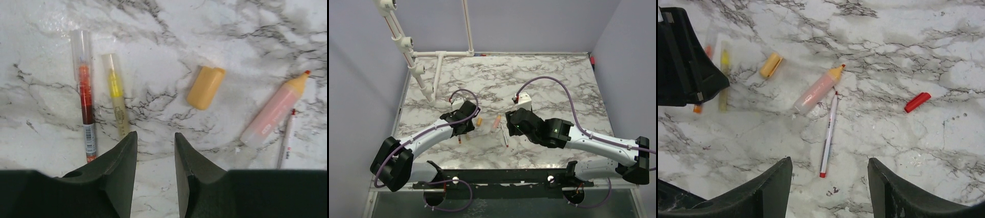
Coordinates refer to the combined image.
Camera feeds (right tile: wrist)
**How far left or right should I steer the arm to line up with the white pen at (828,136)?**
left 0.3 inches

